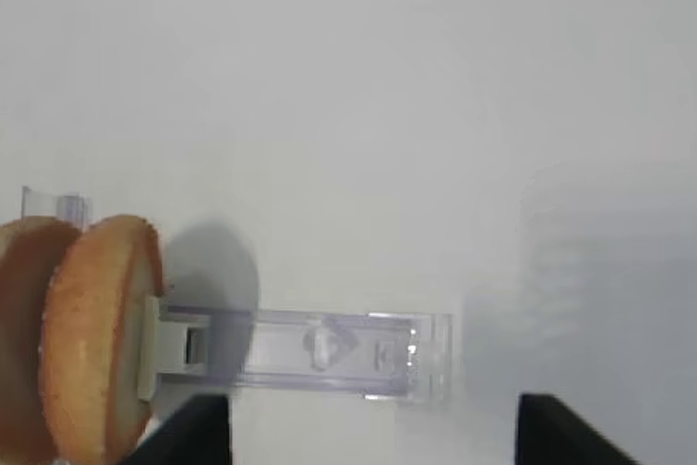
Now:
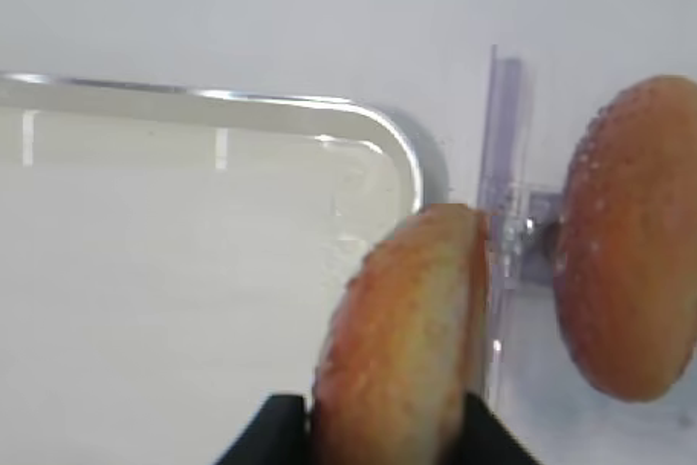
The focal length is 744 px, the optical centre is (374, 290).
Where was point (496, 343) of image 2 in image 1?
hidden
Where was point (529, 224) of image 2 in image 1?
hidden
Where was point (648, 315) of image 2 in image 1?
[63, 399]
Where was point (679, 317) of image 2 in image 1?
[79, 398]
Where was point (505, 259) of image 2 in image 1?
hidden
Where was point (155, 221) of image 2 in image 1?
out of view
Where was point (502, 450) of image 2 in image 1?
on the gripper
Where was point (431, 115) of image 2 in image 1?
hidden
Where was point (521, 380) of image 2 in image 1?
hidden
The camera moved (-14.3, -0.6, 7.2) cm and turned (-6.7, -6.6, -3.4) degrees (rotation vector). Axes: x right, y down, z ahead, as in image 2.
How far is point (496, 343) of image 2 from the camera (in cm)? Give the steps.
In image 1: hidden, so can't triangulate
Depth ≈ 28.5 cm
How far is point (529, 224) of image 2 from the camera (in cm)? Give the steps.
In image 1: hidden, so can't triangulate
Depth ≈ 27.8 cm
